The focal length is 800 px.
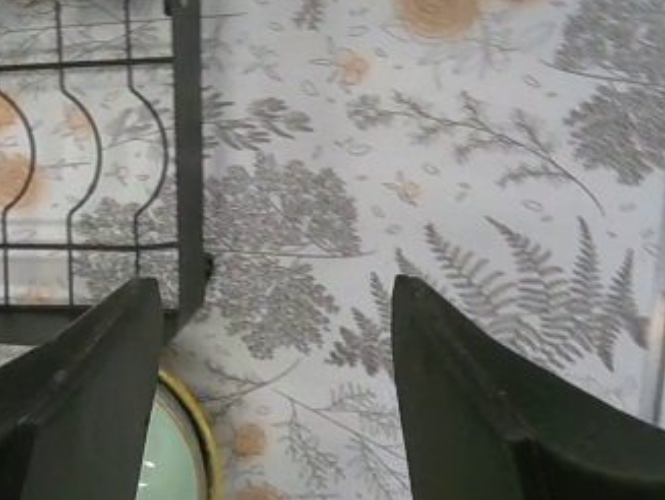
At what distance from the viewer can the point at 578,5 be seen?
1.203 ft

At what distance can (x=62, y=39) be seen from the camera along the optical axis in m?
0.396

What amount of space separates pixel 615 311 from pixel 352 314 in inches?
4.99

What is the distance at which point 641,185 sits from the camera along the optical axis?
382mm

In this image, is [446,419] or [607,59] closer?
[446,419]

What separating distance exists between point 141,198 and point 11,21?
0.114 metres

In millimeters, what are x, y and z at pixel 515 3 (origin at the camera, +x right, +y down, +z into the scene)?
(85, -115, 369)

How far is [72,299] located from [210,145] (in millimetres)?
114

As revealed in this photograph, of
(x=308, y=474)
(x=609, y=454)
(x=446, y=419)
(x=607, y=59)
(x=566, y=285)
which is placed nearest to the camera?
(x=609, y=454)

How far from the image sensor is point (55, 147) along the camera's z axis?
0.410 m

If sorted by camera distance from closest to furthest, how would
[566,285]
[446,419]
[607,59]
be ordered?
[446,419] < [607,59] < [566,285]

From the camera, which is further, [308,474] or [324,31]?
[308,474]

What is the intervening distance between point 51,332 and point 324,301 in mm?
135

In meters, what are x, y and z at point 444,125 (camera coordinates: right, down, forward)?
(0.053, -0.060, 0.385)

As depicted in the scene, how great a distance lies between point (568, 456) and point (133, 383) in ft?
0.239

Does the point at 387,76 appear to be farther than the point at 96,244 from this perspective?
No

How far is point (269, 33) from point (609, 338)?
0.729 feet

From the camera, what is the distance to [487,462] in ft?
0.275

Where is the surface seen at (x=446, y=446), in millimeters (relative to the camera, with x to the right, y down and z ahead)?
(14, 25, 104)

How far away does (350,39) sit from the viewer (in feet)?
1.250

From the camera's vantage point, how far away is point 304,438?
43.0 centimetres

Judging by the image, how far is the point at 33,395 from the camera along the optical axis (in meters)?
0.088

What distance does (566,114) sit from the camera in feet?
1.241
